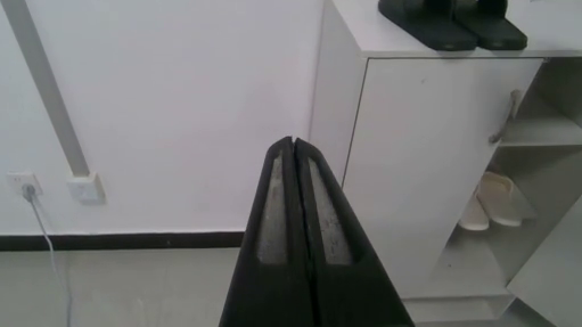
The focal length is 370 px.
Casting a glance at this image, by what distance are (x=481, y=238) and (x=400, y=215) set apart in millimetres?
456

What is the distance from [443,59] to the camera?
46.7 cm

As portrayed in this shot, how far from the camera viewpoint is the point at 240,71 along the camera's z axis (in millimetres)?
728

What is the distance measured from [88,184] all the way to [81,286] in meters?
0.310

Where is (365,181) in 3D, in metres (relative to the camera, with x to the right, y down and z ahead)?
(0.113, 0.028, 0.590)

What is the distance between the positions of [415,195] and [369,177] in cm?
10.0

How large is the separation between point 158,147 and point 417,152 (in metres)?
0.548

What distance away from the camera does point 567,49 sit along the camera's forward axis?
0.483 meters

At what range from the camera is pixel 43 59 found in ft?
2.168

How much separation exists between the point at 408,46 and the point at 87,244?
0.962 meters

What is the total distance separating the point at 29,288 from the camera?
93.1 cm

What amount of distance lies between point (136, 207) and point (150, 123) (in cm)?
27.3

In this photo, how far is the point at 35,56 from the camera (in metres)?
0.649

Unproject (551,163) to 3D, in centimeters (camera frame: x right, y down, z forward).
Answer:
(51.8, 0.0, 78.4)

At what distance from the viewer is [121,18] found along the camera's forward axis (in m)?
0.638

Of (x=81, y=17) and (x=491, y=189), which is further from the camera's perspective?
(x=491, y=189)

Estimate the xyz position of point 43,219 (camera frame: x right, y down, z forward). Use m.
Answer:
(-0.650, 0.147, 0.935)

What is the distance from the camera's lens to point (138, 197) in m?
0.919

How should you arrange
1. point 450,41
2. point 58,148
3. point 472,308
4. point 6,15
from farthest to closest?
point 472,308 → point 58,148 → point 6,15 → point 450,41

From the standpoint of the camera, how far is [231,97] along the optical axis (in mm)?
763

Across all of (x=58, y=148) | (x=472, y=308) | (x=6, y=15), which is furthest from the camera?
(x=472, y=308)

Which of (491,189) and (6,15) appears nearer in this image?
(6,15)

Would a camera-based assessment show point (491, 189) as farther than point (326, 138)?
Yes
